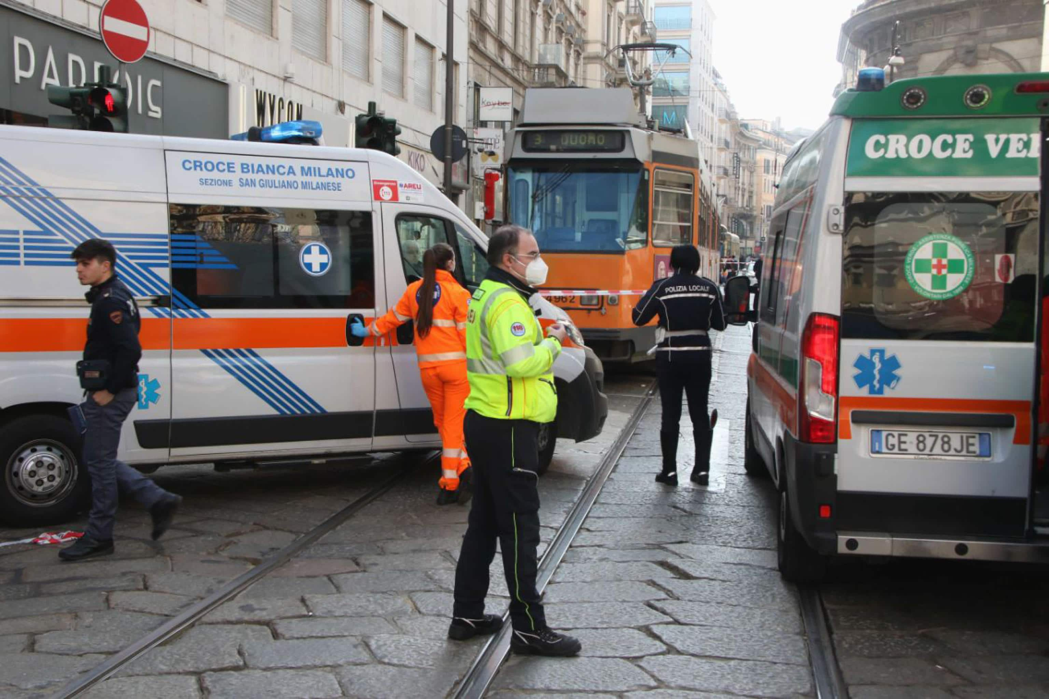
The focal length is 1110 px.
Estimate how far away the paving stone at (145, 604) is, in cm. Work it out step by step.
Edge pixels: (109, 595), (192, 602)
True span ≈ 38.1 cm
Span in the image = √((192 - 109)² + (602 - 595)²) = 83 px
Depth = focal length × true span / span in the image = 1110 × 38.1 / 83 = 509.5 cm
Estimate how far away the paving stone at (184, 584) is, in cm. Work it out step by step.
Edge pixels: (149, 580), (231, 579)
True span ≈ 39.5 cm
Span in the image = √((231 - 149)² + (580 - 579)²) = 82 px
Depth = focal length × true span / span in the image = 1110 × 39.5 / 82 = 534.7 cm
